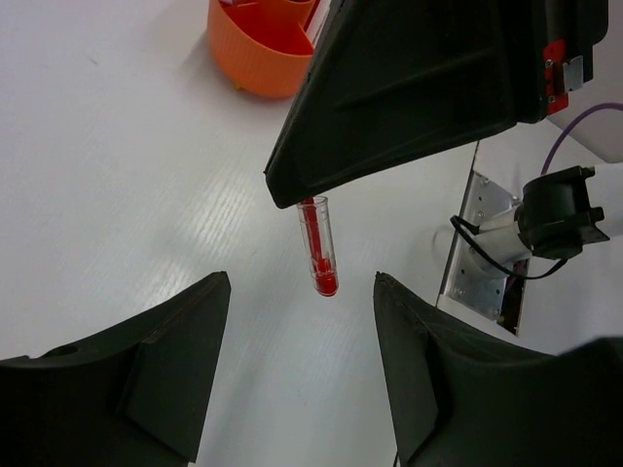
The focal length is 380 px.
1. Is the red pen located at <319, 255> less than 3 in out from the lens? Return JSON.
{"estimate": false}
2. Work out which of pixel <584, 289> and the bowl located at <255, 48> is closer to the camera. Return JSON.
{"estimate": "bowl located at <255, 48>"}
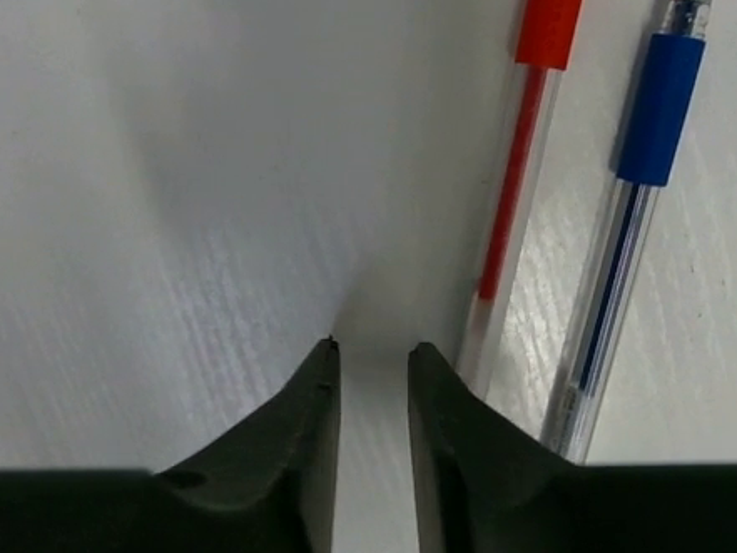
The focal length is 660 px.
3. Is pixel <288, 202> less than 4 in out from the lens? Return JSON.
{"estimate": false}
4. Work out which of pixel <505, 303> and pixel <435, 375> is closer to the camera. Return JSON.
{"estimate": "pixel <435, 375>"}
